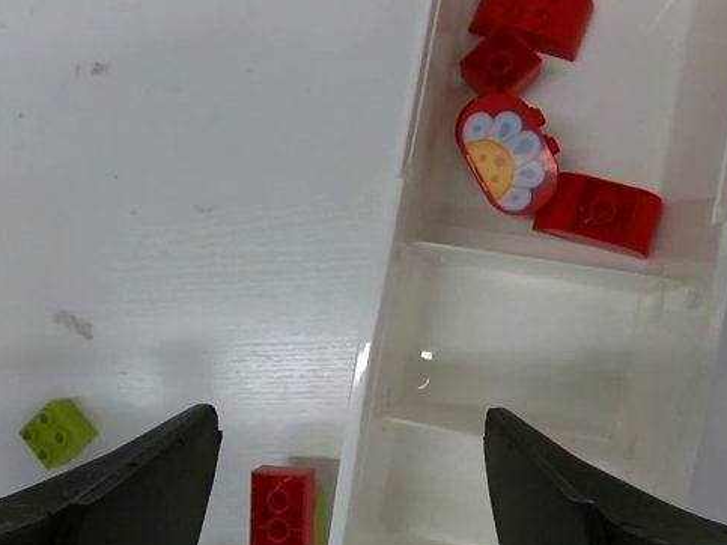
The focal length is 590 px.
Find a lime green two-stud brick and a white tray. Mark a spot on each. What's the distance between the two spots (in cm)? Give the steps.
Lime green two-stud brick: at (59, 432), depth ~ 36.6 cm
White tray: at (580, 337), depth ~ 33.2 cm
Difference in the image plane ~ 31.8 cm
Depth difference = 36.6 - 33.2 = 3.4 cm
Total distance = sqrt(difference in the image plane**2 + depth difference**2) = sqrt(31.8**2 + 3.4**2) = 32.0 cm
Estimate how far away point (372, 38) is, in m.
0.354
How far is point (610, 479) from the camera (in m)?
0.095
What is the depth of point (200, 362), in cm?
37.2
